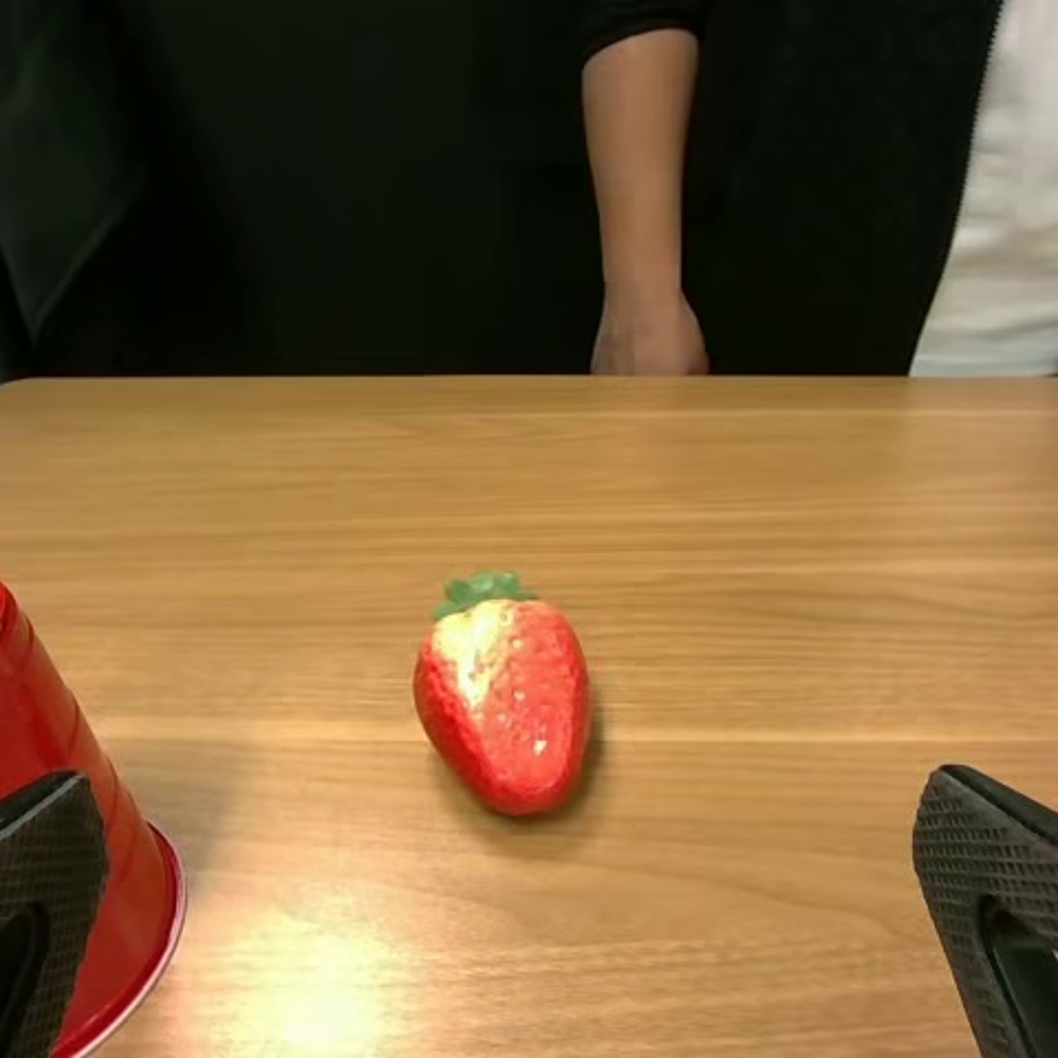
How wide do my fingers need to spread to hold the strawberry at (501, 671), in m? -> 0.057 m
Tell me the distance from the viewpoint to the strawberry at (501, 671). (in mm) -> 280 mm
